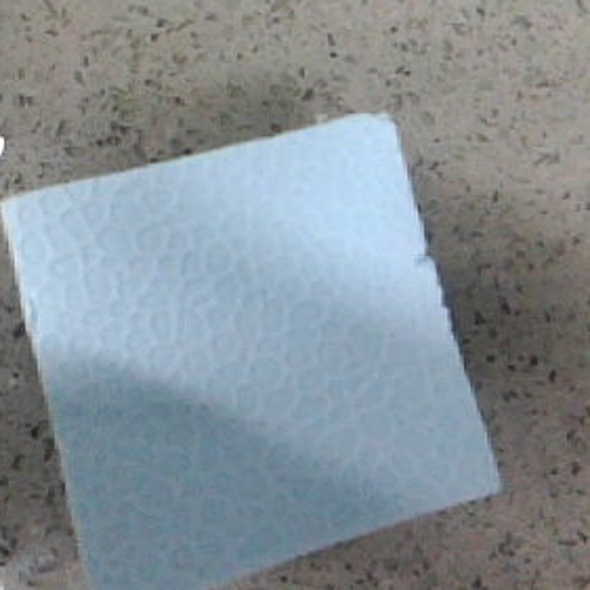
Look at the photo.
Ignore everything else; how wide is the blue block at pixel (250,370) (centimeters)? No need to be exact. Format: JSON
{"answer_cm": 6}

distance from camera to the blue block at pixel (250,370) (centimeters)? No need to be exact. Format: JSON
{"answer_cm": 15}

